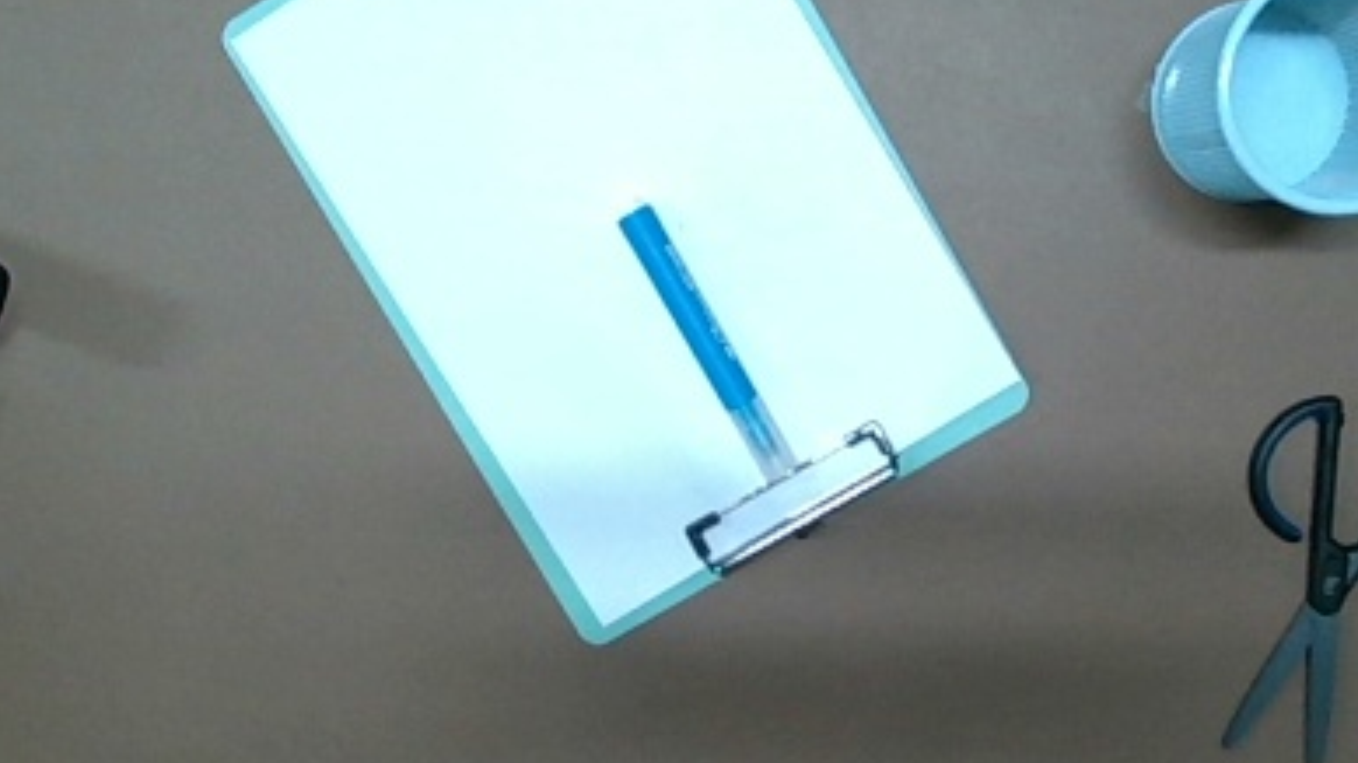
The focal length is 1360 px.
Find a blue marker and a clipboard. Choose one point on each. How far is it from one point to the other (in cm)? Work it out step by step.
Blue marker: pixel (642, 225), depth ~ 56.2 cm
Clipboard: pixel (579, 40), depth ~ 56.5 cm
Gap across the image ~ 8.3 cm
Depth gap = 56.5 - 56.2 = 0.3 cm
Total distance = sqrt(gap across the image**2 + depth gap**2) = sqrt(8.3**2 + 0.3**2) = 8.3 cm
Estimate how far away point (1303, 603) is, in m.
0.582
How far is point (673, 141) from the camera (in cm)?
56.8
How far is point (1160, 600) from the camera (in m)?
0.585
